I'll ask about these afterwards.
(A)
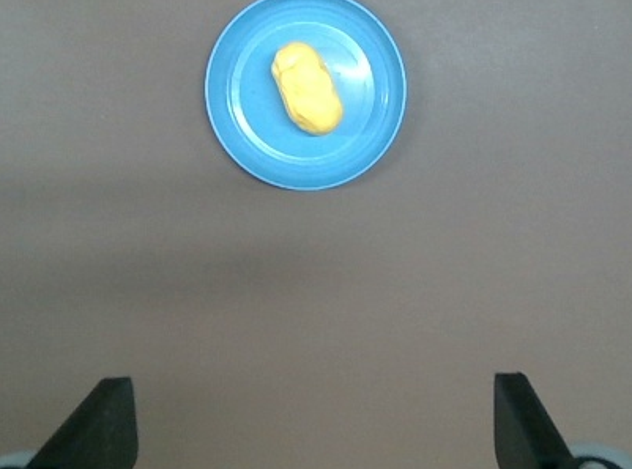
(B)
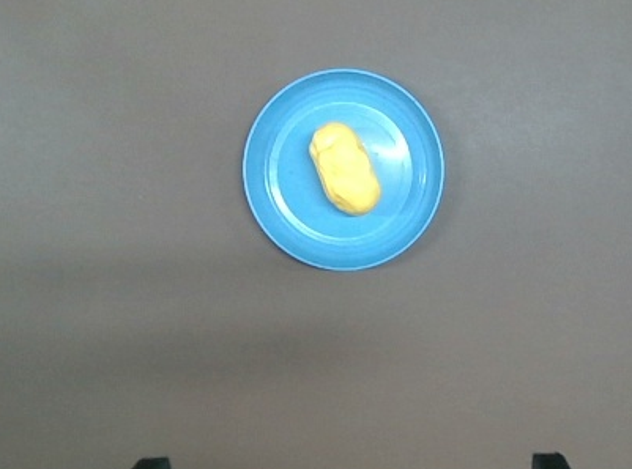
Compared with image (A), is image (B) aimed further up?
yes
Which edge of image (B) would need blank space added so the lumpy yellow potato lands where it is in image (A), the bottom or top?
bottom
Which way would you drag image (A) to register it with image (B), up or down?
down
